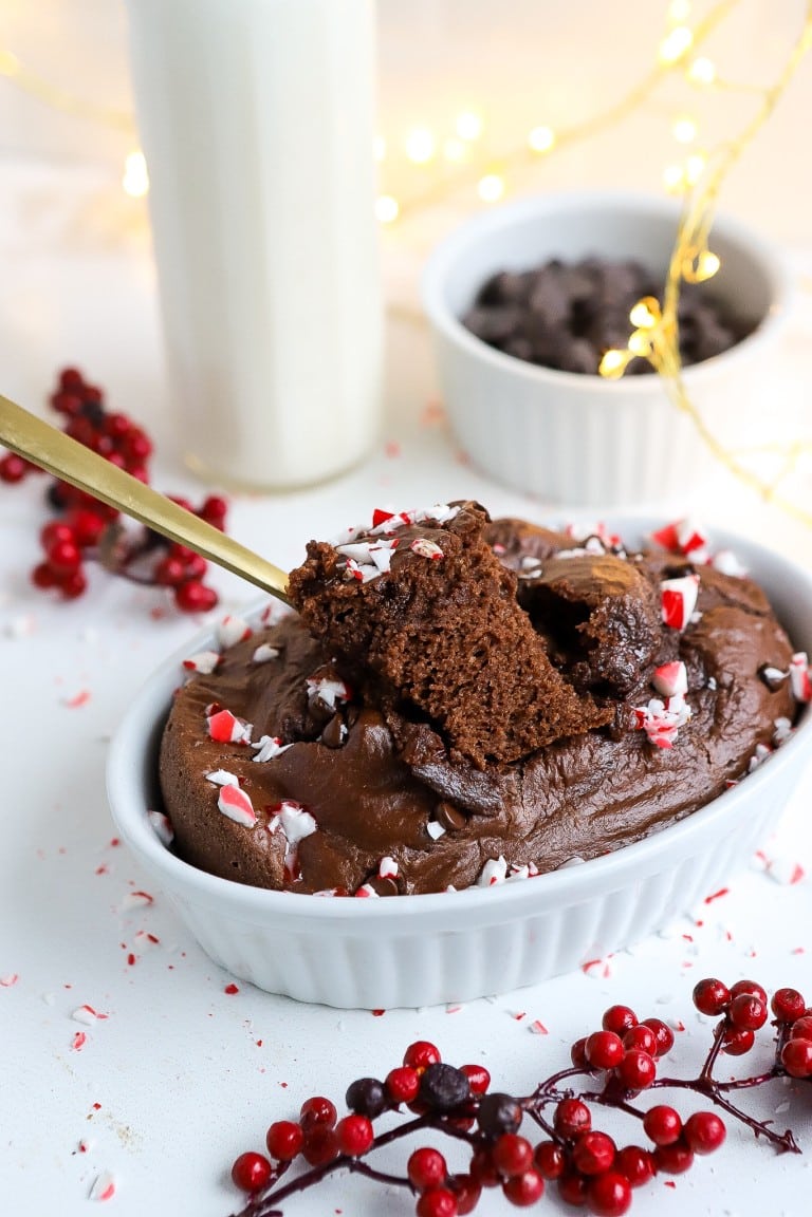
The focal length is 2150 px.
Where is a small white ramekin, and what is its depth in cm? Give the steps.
Pixel: (597, 410)
Opposite edges: (434, 330), (766, 381)
Span in pixels = sqrt((766 - 434)**2 + (381 - 330)**2) = 336 px
True span ~ 8.5 cm
Depth = focal length * true span / span in pixels = 2150 * 8.5 / 336 = 54.4 cm
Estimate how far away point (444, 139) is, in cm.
63.4
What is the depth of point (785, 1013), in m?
0.411
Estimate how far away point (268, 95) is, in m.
0.482
